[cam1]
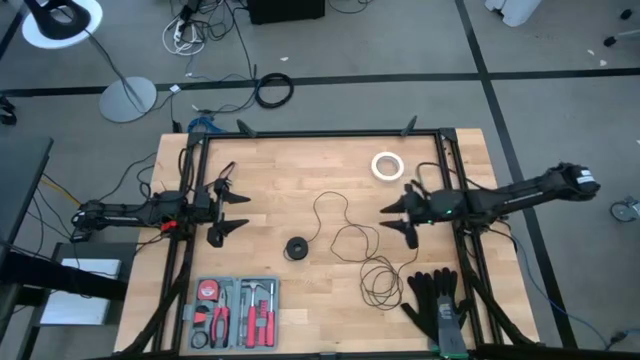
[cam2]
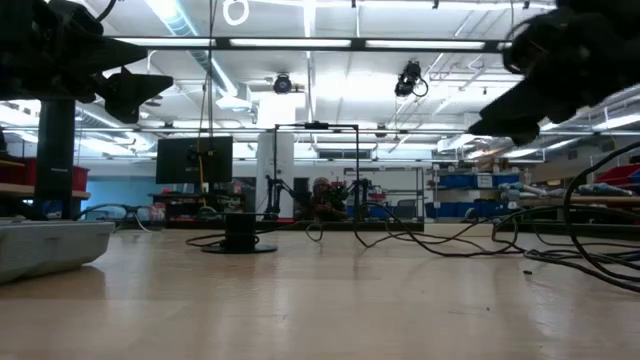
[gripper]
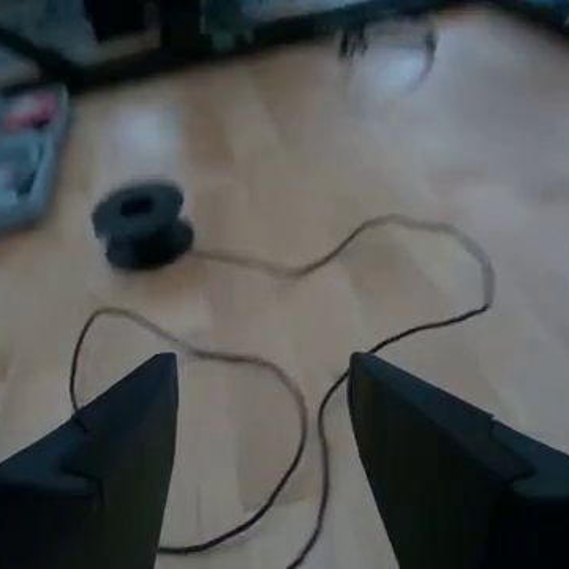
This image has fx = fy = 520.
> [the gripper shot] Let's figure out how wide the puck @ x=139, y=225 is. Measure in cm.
5.7
